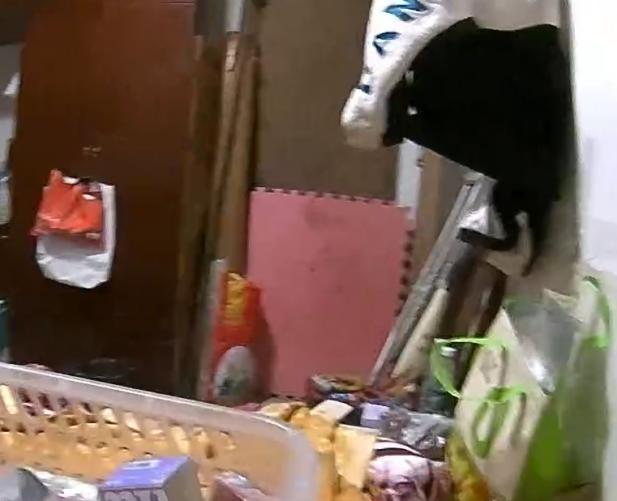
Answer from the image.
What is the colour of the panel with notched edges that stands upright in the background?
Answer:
Pink
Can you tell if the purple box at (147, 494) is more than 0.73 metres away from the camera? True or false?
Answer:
False.
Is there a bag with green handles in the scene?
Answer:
Yes, a bag with green handles is on the right side.
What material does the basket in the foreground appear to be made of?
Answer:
Plastic
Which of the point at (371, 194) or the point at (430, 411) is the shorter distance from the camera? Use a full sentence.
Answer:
Between the point at (371, 194) and the point at (430, 411), the lens is nearest to the point at (430, 411).
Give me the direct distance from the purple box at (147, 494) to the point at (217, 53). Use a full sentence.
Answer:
From the purple box at (147, 494) to the point at (217, 53) it is 2.62 metres.
